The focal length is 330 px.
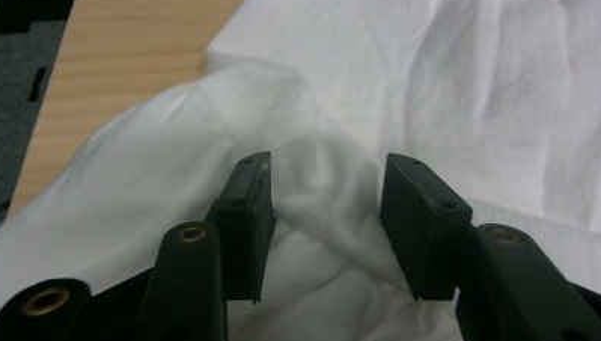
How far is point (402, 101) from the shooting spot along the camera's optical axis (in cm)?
14.4

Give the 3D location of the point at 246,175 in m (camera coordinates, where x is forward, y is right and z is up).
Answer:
(0.088, -0.015, -0.001)

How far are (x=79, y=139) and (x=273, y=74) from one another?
3.30 inches

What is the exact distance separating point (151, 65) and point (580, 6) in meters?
0.22

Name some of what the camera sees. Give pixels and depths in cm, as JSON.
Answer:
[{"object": "skirt", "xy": [445, 86], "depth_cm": 14.6}]

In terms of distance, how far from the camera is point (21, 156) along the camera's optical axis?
2.603ft

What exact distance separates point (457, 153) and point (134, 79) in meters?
0.14

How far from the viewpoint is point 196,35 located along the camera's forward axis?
158mm

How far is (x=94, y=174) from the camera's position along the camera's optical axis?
0.351 feet

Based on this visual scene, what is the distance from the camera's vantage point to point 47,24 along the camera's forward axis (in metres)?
1.00

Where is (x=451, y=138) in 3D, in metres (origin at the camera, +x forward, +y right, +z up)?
(0.131, 0.060, 0.013)

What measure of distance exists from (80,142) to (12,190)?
0.86m

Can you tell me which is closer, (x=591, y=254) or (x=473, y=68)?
(x=591, y=254)

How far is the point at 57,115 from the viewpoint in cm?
13.3

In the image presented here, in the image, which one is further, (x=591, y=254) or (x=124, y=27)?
(x=124, y=27)

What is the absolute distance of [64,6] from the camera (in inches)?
40.25

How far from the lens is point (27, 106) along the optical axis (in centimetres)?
86.0

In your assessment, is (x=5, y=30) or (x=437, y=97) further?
(x=5, y=30)
